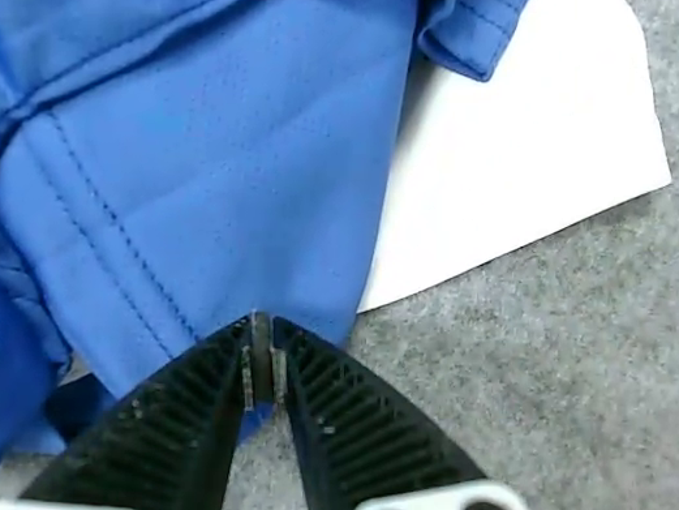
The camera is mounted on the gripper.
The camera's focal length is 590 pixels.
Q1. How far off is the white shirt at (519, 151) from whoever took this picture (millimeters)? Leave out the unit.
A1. 152

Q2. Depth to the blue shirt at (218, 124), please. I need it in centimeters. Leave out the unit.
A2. 10.4

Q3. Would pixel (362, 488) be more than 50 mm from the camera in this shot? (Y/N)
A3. Y.

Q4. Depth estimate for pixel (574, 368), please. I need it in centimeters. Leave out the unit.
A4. 15.4

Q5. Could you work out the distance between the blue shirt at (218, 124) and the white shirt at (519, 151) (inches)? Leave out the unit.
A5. 3.2

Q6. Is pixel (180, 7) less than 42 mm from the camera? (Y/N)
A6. N.

